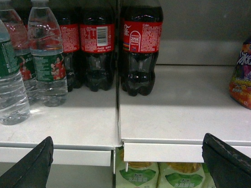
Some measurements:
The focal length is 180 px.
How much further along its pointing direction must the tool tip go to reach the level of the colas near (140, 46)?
29 cm.
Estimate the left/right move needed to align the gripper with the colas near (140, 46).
5 cm to the right.
